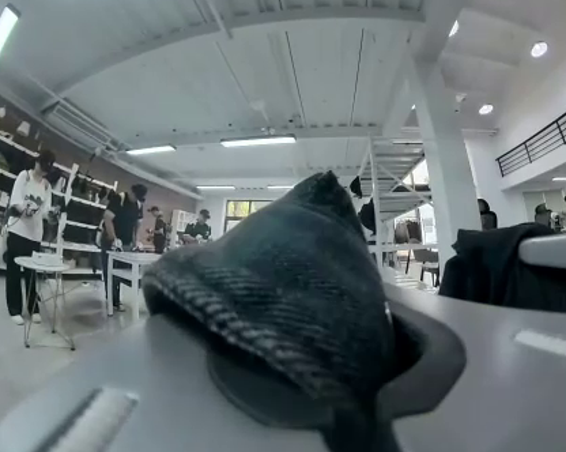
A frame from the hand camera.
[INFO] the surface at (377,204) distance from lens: 1.42 meters
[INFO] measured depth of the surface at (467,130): 5.25 meters
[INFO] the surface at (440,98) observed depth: 1.13 meters
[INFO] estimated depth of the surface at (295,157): 4.36 meters
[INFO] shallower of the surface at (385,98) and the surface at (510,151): the surface at (385,98)
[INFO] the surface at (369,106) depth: 2.40 meters
